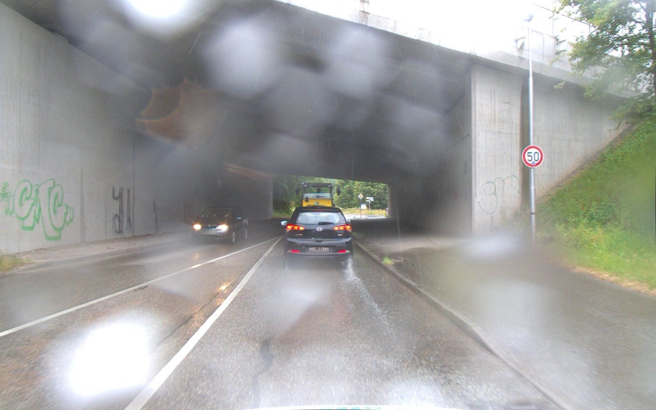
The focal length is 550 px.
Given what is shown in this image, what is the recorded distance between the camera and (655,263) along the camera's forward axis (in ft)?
34.7

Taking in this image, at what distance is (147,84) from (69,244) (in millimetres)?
10125

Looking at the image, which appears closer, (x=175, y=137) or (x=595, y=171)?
(x=595, y=171)

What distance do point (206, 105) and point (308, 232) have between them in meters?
19.6

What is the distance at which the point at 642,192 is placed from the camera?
20175 mm

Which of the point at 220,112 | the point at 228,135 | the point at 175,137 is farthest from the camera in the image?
the point at 228,135

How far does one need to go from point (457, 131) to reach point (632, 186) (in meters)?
7.35

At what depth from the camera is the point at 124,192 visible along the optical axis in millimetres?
22549

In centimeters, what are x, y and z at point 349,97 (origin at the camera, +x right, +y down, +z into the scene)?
(76, -477, 2652)

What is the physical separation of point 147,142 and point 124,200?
3.47m

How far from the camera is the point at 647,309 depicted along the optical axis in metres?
7.20

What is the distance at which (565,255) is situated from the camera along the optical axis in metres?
12.9

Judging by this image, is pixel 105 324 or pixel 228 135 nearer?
pixel 105 324

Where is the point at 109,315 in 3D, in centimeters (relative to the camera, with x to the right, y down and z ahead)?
(-306, 148, 753)

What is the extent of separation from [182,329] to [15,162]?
11.4 metres

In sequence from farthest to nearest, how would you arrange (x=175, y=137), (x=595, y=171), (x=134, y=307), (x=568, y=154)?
(x=175, y=137), (x=568, y=154), (x=595, y=171), (x=134, y=307)

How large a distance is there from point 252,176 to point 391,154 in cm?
1289

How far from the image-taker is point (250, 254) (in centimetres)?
1674

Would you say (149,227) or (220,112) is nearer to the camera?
(149,227)

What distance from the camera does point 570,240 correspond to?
609 inches

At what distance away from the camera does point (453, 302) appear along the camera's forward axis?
7904 millimetres

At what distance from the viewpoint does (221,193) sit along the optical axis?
1531 inches

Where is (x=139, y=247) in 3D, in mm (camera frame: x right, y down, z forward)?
(-6202, 1400, 17628)
